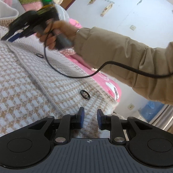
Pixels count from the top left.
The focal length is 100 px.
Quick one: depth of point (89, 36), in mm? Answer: About 216 mm from the camera.
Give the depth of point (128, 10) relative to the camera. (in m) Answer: I'd estimate 1.276 m.
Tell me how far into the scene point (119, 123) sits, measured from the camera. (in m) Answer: That's 0.084 m.
